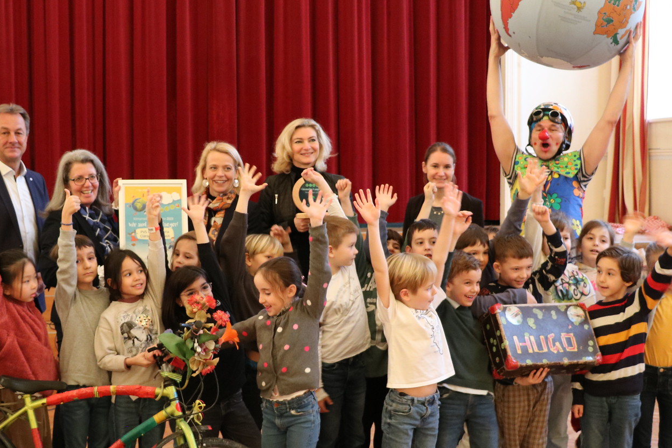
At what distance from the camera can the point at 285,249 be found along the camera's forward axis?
11.7ft

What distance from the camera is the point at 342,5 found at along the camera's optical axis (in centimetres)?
705

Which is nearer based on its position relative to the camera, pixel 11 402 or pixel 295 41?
pixel 11 402

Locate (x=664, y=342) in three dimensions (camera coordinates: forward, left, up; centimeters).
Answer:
(326, -120, -43)

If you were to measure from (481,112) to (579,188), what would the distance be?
146 inches

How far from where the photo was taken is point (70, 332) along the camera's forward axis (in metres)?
2.99

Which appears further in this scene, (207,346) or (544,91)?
(544,91)

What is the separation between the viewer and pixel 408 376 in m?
2.86

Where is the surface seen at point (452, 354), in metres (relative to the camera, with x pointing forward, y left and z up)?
(3.05, -0.40, -0.45)

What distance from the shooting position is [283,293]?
9.26 ft

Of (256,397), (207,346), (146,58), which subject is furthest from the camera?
(146,58)

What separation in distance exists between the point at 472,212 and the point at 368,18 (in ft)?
10.7

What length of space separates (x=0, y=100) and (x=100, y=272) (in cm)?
392

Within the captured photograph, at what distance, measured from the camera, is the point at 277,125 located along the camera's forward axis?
23.2 ft

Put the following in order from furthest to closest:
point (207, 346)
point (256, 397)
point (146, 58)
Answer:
point (146, 58), point (256, 397), point (207, 346)

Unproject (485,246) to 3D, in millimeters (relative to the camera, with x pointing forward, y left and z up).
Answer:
(3298, -551, -83)

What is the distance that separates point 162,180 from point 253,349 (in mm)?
1901

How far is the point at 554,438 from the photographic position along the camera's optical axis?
134 inches

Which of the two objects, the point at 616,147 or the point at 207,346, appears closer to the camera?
the point at 207,346

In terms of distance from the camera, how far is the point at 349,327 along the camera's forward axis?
125 inches

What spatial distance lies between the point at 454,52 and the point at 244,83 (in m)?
1.70

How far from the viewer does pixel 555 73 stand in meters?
7.03

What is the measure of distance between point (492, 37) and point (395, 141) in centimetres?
358
